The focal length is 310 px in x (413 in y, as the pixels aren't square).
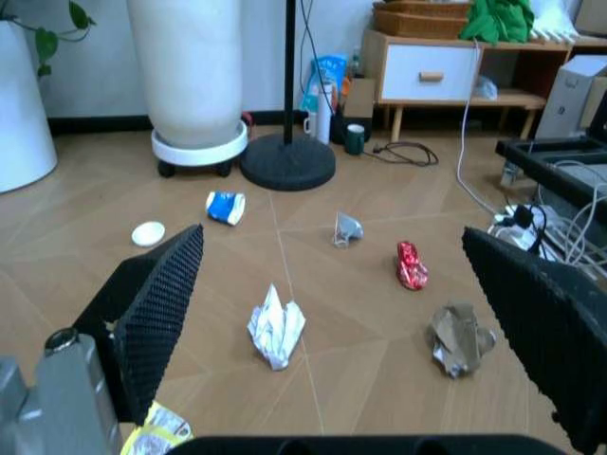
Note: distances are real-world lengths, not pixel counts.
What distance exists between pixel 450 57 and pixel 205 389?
1488mm

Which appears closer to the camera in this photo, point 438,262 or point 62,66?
point 438,262

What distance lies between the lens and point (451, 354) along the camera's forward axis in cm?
64.8

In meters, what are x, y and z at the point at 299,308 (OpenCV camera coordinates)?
(-0.004, 0.153, 0.770)

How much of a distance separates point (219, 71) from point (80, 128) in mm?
909

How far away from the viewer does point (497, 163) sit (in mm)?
1465

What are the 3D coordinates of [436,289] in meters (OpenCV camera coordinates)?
(0.377, 0.128, 0.839)

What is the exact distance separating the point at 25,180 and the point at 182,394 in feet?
3.365

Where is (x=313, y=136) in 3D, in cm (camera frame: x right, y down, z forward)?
(6.4, -35.2, 155.0)

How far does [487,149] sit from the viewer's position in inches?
62.57

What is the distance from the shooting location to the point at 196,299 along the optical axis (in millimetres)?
776

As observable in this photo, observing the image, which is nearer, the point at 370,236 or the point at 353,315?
the point at 353,315

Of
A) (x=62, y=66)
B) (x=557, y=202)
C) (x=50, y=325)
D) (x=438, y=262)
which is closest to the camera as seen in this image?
(x=50, y=325)

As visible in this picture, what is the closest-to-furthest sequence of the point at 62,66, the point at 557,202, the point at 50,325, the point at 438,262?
the point at 50,325
the point at 438,262
the point at 557,202
the point at 62,66

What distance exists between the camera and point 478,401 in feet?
2.014

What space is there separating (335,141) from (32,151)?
49.57 inches

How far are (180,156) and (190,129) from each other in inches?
3.57

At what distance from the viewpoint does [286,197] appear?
1.149 m

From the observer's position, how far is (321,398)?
60.5 centimetres

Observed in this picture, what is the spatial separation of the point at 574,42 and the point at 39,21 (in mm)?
2519

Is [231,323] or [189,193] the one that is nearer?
[231,323]

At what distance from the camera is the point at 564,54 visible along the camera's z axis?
1.534 m

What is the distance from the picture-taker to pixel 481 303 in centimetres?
81.0
